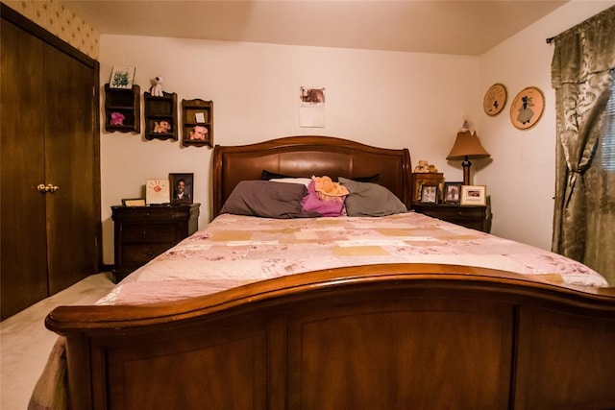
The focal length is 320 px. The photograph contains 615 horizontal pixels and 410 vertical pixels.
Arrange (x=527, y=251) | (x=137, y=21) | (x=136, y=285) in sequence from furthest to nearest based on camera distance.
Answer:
(x=137, y=21) > (x=527, y=251) > (x=136, y=285)

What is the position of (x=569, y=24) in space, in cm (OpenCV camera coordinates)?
(202, -140, 245)

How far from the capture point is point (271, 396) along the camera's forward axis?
869 mm

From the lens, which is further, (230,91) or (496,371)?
(230,91)

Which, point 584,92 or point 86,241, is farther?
point 86,241

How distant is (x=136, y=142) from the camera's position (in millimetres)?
3100

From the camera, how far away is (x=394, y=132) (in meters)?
3.43

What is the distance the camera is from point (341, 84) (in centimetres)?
331

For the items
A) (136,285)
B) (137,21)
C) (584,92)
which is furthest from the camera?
(137,21)

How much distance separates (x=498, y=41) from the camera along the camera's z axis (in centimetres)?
315

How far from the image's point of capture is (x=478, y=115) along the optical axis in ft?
11.4

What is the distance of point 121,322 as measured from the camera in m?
0.74

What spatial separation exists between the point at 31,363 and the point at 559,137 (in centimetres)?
370

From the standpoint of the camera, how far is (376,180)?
3.11 meters

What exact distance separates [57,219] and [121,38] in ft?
5.87

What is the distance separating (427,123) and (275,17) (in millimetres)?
1890

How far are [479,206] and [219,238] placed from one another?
2.52m

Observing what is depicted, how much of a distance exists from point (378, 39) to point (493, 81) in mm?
1292

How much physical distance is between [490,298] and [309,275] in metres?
0.56

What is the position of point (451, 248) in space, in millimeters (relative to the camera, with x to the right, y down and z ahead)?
(593, 179, 1311)

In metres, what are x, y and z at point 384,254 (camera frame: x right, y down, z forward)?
(0.28, 0.18, 1.15)

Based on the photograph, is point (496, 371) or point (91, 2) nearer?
point (496, 371)

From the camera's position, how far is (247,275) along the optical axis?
0.99 meters
